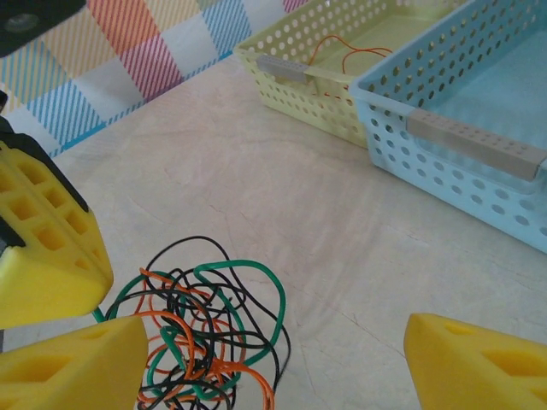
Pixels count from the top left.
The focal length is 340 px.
(1) Please tell me the depth of point 182,146 as seen from the camera. (Unit: meters) Answer in a sentence.
Solution: It's roughly 0.450 m from the lens.
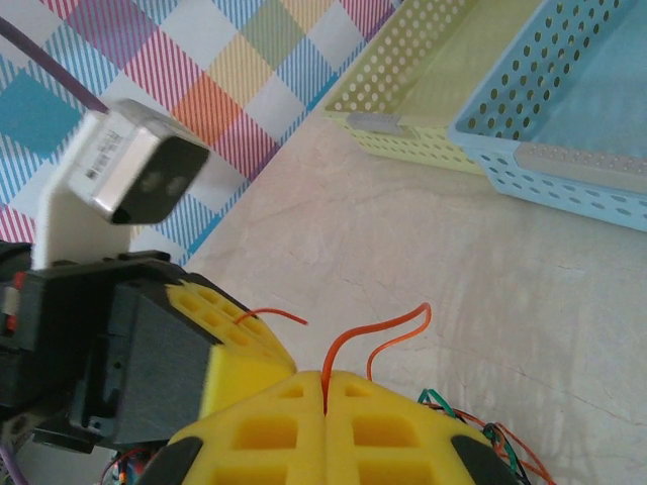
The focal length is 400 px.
(2) Please tell me the depth of point 309,113 as seen from the camera. (Unit: meters) Answer in a sentence.
Solution: It's roughly 0.685 m from the lens.
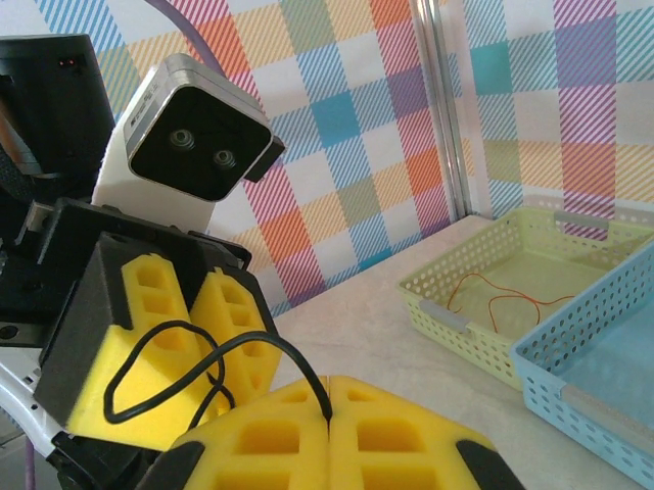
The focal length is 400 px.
(3) Please tell me the depth of point 118,147 as seen from the camera. (Unit: meters) Answer in a sentence.
Solution: It's roughly 0.156 m from the lens.
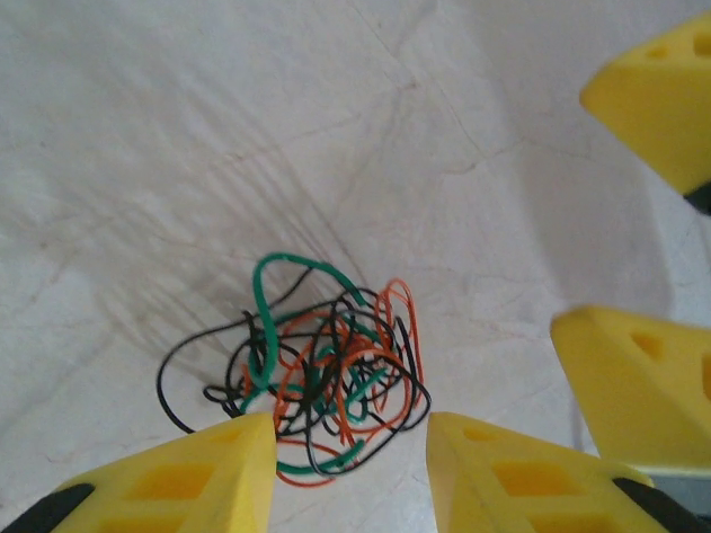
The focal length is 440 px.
(4) Please tell me the depth of point 305,113 as seen from the camera. (Unit: meters) Answer in a sentence.
Solution: It's roughly 0.191 m from the lens.
